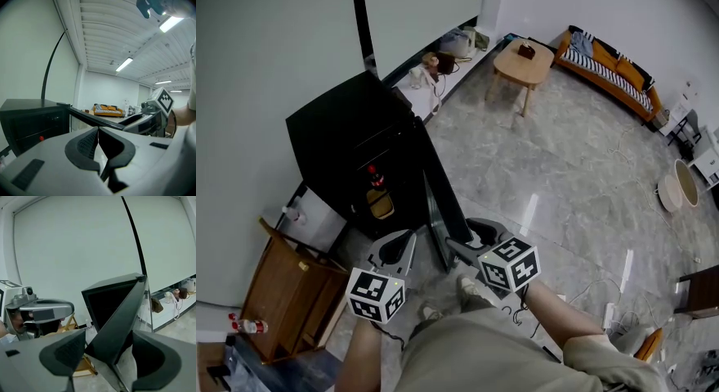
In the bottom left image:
**Question:** Is the fridge door at [120, 314] at less than 0.068 m from the camera?
**Answer:** No

**Question:** Estimate the distance between the camera and the surface at [60, 244].
**Answer:** About 0.915 m.

**Question:** Give me the range from the camera to the surface at [179, 335].
**Answer:** Roughly 0.827 m from the viewpoint.

**Question:** distance the surface at [179, 335] and the fridge door at [120, 314]
**Answer:** Best guess: 1.501 m.

**Question:** For this image, determine the depth of the surface at [152, 283].
**Answer:** Depth: 1.098 m.

**Question:** If I drew a straight line from the surface at [152, 283] to the surface at [161, 331], how long would it be?
**Answer:** Looks like 0.812 m.

**Question:** How far off is the surface at [60, 288] from whoever took this picture?
**Answer:** 1.053 m, roughly.

